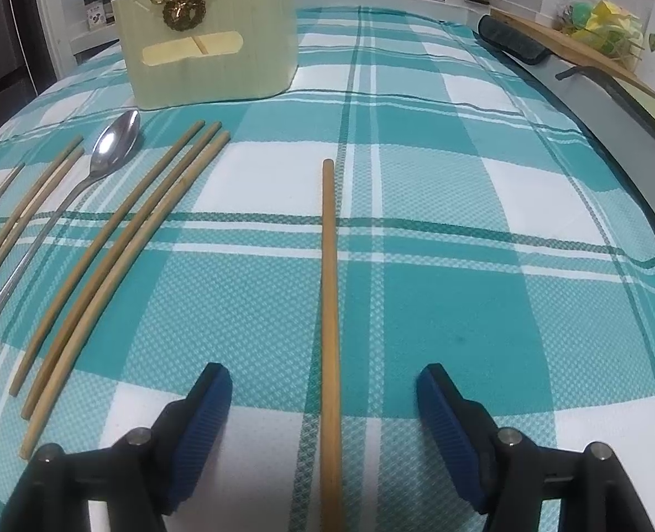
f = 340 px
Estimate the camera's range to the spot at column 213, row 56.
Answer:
236 mm
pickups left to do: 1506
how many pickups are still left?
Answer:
there are 1506 pickups left.
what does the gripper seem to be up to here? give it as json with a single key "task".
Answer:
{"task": "picking up a wooden chopstick from the table"}
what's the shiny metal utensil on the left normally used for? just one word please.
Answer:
eating
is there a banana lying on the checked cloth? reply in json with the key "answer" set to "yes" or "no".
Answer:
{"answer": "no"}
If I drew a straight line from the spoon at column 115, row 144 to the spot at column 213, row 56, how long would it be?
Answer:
110 mm
